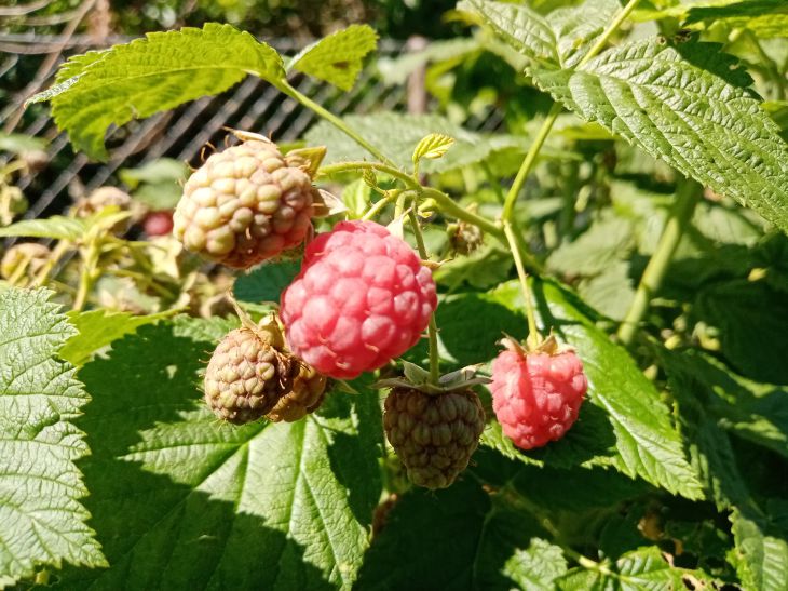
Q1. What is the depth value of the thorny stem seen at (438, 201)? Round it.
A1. Approx. 0.17 meters.

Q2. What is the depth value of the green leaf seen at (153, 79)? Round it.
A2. Approx. 0.19 meters.

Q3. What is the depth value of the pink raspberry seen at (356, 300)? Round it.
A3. Approx. 0.14 meters.

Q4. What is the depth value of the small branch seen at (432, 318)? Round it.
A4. Approx. 0.16 meters.

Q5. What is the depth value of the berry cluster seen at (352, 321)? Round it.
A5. Approx. 0.14 meters.

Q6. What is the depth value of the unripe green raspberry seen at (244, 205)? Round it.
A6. Approx. 0.14 meters.

